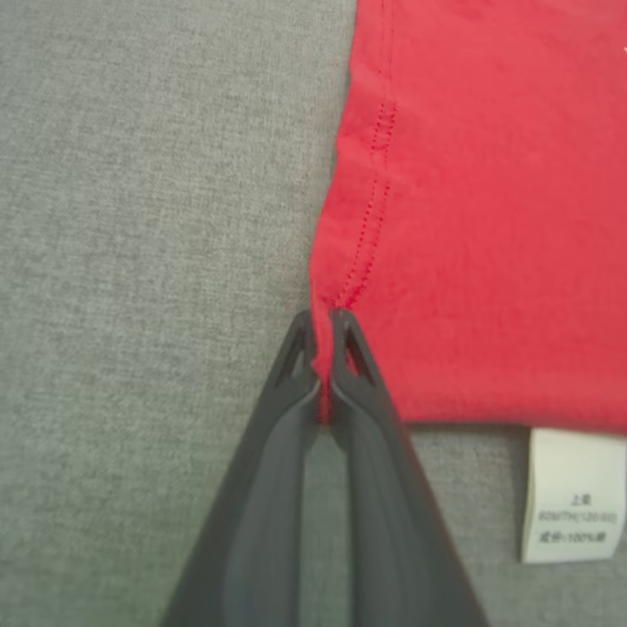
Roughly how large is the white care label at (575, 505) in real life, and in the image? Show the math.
Real size: about 2.9 cm
Opposite edges: (571, 561), (581, 432)
Apparent size = sqrt((581 - 571)^2 + (561 - 432)^2) = 129 px
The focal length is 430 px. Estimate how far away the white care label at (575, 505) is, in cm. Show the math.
Distance = focal length * real size / apparent size = 430 * 2.9 / 129 = 9.7 cm
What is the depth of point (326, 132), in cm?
14.0
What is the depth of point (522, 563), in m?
0.091
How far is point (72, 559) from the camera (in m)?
0.078
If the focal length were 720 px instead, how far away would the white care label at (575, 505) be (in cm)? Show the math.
Distance = focal length * real size / apparent size = 720 * 2.9 / 129 = 16.2 cm
